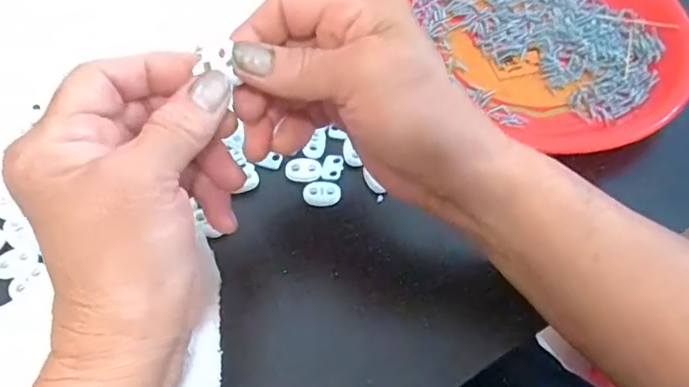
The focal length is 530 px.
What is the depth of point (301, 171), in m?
0.329
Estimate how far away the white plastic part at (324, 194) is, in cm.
32.3
